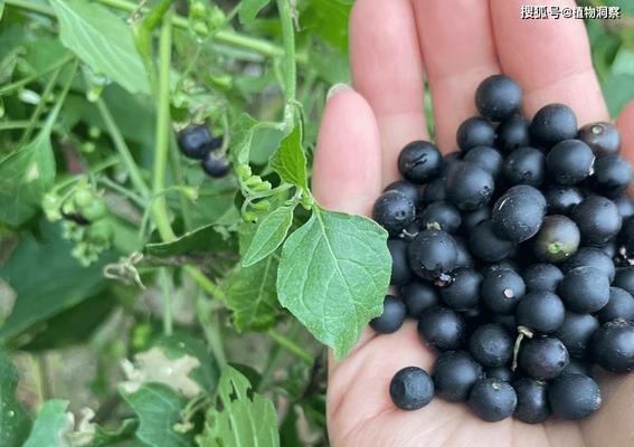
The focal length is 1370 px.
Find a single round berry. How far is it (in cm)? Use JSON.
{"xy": [519, 214], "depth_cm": 32.3}
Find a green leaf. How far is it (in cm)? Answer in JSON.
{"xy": [334, 276], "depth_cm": 30.0}
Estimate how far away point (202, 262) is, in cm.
33.3
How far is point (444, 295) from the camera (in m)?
0.330
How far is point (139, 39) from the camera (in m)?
0.322
